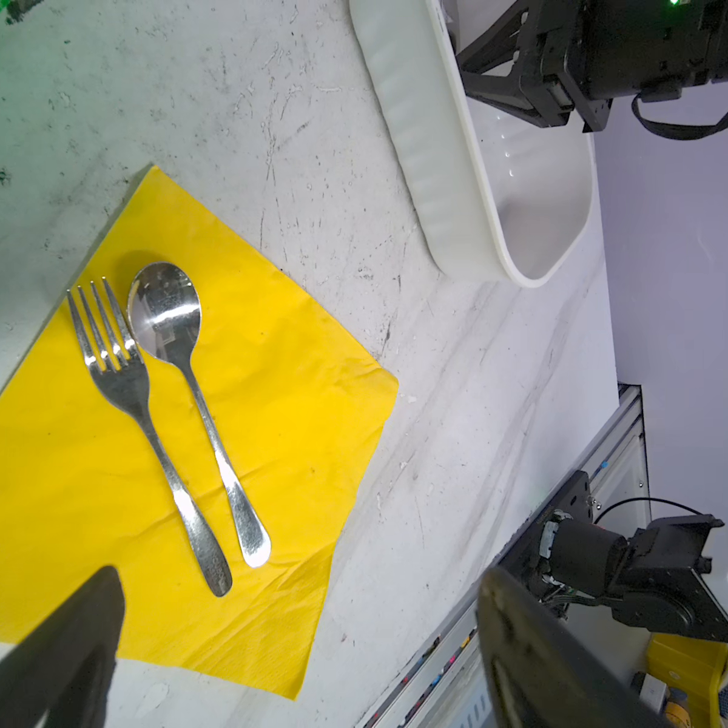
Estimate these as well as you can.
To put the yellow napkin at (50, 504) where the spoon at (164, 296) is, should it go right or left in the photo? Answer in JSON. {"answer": "right"}
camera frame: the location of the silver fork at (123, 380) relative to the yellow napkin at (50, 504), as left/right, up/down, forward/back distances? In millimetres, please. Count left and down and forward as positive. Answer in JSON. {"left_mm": -25, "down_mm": -49, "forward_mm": 14}
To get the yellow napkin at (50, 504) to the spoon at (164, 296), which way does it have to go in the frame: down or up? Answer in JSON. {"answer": "up"}
